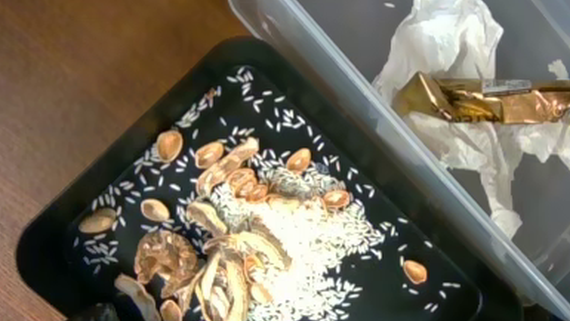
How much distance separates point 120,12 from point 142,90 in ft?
0.169

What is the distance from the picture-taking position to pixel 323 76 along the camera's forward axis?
29.0cm

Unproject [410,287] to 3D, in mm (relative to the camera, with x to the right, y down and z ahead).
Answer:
(91, 92, 338)

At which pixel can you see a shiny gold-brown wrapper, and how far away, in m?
(536, 105), 0.281 m

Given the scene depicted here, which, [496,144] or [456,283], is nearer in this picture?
[496,144]

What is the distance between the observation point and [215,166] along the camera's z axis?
32.4 cm

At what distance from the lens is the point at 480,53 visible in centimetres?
31.5

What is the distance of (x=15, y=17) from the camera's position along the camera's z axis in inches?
12.60

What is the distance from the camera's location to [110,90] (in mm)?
324

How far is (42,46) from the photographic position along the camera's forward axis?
32.1cm

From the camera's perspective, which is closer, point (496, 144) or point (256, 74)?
point (496, 144)

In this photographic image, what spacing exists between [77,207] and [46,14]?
122 millimetres

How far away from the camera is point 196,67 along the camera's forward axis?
12.38 inches

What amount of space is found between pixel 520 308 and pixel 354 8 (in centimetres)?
23.7

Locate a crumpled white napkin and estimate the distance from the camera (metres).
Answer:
(455, 55), 0.318 metres

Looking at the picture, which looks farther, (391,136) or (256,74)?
(256,74)

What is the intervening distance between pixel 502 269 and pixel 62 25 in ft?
1.039

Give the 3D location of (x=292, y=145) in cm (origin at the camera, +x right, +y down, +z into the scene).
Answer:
(0.6, -1.0, 32.9)

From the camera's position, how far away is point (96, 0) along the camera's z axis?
0.323 m
